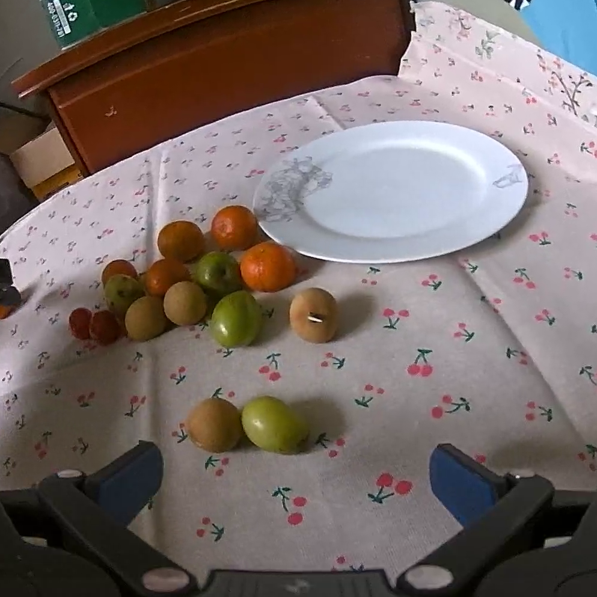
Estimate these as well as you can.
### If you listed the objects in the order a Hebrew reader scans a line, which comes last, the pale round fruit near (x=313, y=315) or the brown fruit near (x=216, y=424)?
the brown fruit

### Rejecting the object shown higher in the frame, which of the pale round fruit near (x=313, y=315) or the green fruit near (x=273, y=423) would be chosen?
the green fruit

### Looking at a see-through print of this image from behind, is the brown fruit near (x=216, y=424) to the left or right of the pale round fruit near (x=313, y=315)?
right

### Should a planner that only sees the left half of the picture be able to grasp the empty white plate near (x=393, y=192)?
no

